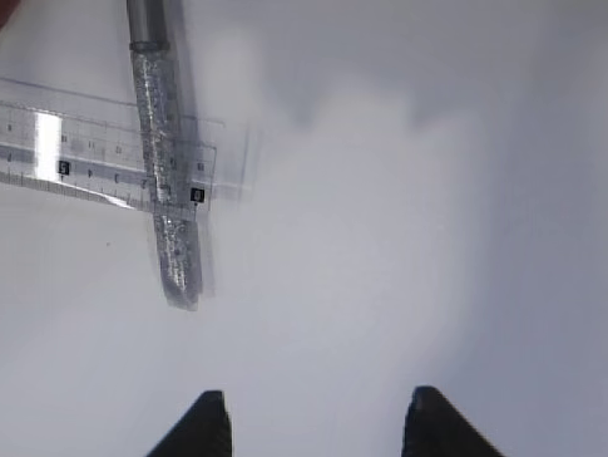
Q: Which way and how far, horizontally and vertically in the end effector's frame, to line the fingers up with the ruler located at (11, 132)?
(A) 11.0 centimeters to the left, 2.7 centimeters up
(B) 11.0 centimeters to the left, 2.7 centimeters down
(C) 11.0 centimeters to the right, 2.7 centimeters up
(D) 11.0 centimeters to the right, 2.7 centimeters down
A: A
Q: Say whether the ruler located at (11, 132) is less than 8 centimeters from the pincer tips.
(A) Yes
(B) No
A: B
